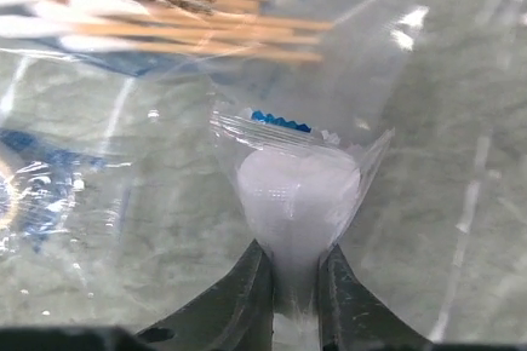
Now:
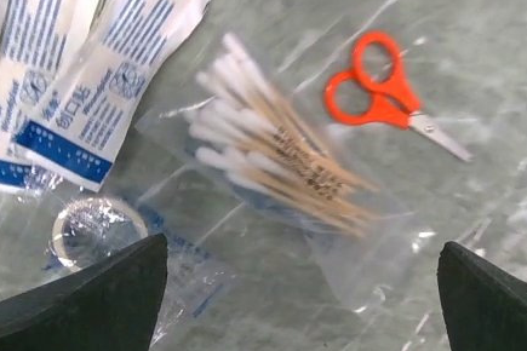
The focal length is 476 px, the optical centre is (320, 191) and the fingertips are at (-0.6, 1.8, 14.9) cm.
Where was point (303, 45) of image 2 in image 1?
out of view
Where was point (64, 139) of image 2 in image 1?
out of view
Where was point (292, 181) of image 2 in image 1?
[160, 16]
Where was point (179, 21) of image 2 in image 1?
out of view
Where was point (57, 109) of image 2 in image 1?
out of view
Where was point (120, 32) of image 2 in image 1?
out of view
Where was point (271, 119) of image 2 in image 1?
out of view
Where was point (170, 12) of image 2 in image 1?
out of view
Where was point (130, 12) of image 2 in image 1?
out of view
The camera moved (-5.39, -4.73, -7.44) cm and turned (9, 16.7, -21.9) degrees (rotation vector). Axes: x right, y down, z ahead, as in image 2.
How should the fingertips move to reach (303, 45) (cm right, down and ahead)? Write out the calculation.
Same point in image 1: out of view, so can't triangulate
Depth ≈ 20.0 cm
Right of the camera = (x − centre x) × depth ÷ focal length = (303 − 320) × 20.0 ÷ 476 = -0.7 cm
Down from the camera = (y − centre y) × depth ÷ focal length = (45 − 191) × 20.0 ÷ 476 = -6.1 cm
From the fingertips = (right, down, depth) − fingertips = (-0.7, -6.1, 20.0) − (-0.6, 1.8, 14.9) = (-0.1, -7.9, 5.1) cm
Between the fingers? no
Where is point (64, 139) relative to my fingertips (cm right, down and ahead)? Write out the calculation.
Same point in image 1: out of view, so can't triangulate
Depth ≈ 16.0 cm
Right of the camera = (x − centre x) × depth ÷ focal length = (64 − 320) × 16.0 ÷ 476 = -8.6 cm
Down from the camera = (y − centre y) × depth ÷ focal length = (139 − 191) × 16.0 ÷ 476 = -1.7 cm
From the fingertips = (right, down, depth) − fingertips = (-8.6, -1.7, 16.0) − (-0.6, 1.8, 14.9) = (-8.0, -3.5, 1.1) cm
Between the fingers? no
